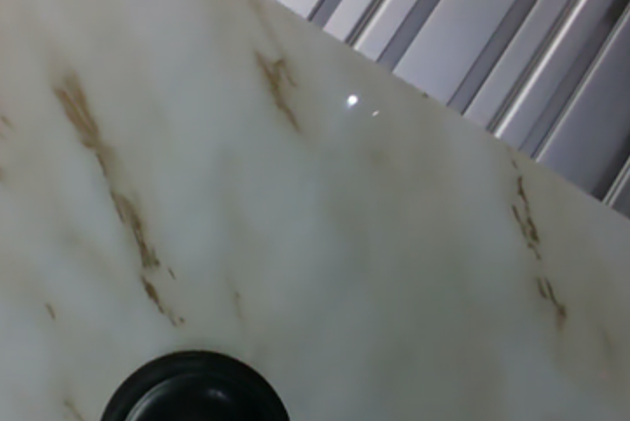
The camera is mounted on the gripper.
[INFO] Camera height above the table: 36 centimetres
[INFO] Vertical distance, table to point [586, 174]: 0 centimetres
